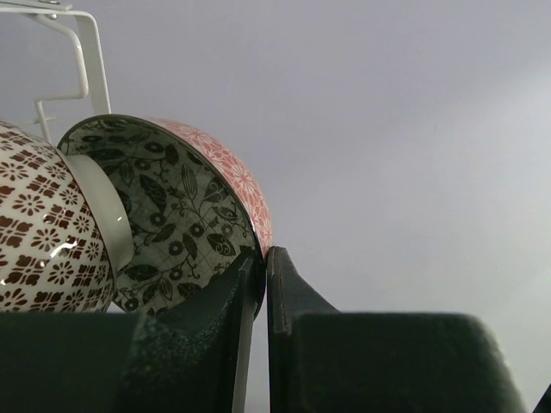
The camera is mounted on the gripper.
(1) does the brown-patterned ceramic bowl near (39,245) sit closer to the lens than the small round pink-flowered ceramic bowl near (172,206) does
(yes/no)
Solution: yes
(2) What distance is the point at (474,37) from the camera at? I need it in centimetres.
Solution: 38.3 centimetres
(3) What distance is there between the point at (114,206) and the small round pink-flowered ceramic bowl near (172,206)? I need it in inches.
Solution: 2.1 inches
